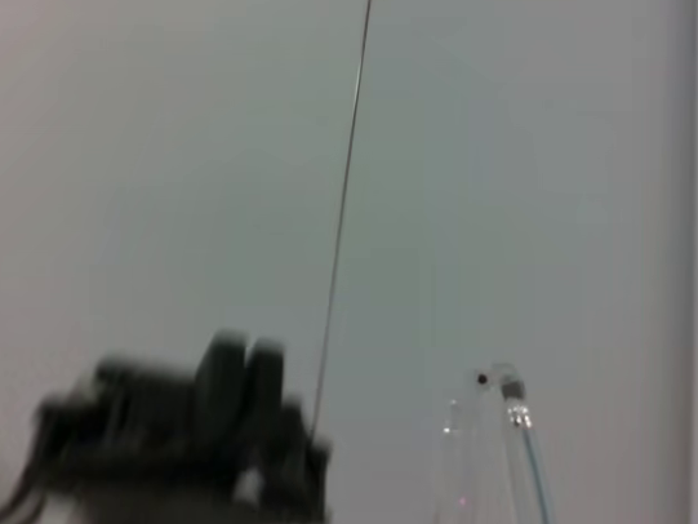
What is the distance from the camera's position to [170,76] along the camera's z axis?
2.153ft

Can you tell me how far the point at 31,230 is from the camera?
0.623 metres

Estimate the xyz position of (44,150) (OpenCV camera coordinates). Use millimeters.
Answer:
(-248, -91, 636)

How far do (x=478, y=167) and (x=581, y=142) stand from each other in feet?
0.309

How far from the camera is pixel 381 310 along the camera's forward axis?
631 mm

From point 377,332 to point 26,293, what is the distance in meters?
0.277

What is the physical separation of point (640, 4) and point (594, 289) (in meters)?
0.271

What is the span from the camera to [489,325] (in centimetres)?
63.5

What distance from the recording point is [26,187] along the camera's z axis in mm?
629

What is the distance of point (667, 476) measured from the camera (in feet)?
2.023

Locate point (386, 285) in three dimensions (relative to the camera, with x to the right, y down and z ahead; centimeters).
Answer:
(3.0, 1.9, 63.5)

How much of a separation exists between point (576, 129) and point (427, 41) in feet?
0.490

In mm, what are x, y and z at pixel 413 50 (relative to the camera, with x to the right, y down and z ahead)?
(56, -184, 681)

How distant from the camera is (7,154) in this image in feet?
2.076

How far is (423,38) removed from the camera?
0.685 meters

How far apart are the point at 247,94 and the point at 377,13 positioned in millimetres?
138

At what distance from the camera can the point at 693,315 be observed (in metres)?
0.627

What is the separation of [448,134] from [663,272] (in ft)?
0.690
